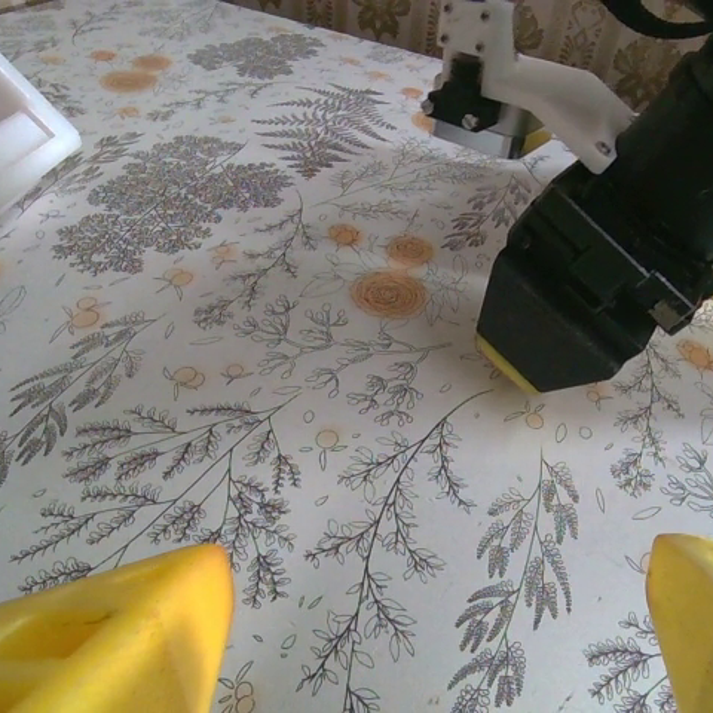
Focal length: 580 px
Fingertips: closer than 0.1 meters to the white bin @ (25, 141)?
No
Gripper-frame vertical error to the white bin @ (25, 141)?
0.043 meters up
